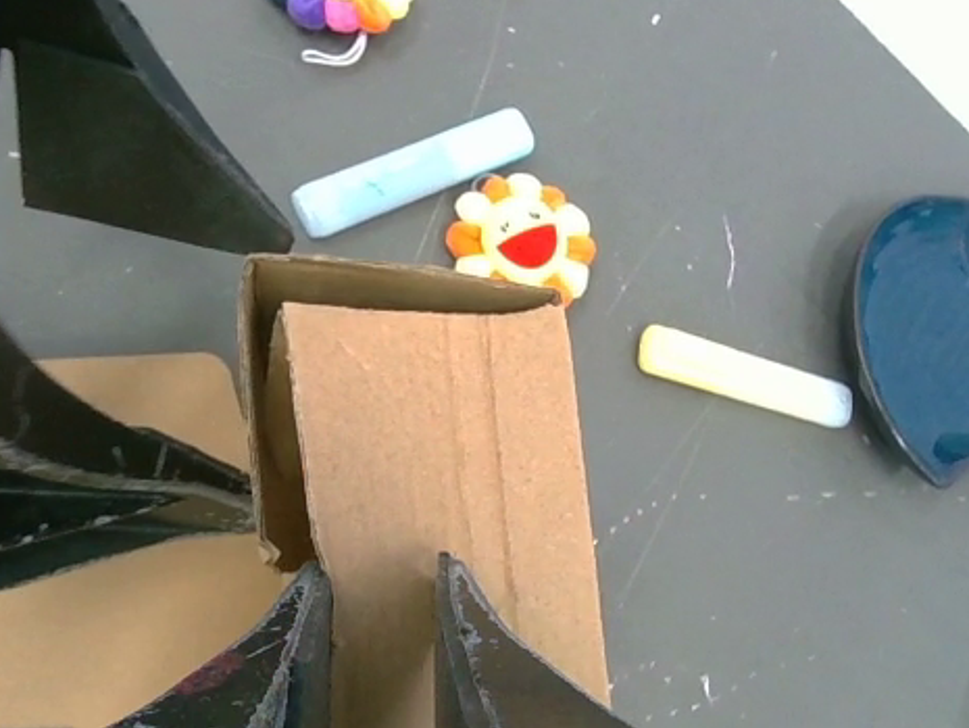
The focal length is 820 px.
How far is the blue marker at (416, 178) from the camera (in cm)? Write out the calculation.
Real span ≈ 2.3 cm
Endpoints: (405, 148), (423, 197)
Span in pixels = √((423 − 405)² + (197 − 148)²) = 52 px
Distance from the camera = focal length × real span ÷ span in pixels = 820 × 2.3 ÷ 52 = 36.3 cm
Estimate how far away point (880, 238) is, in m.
0.416
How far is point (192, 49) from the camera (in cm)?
35.5
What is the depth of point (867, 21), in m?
0.489
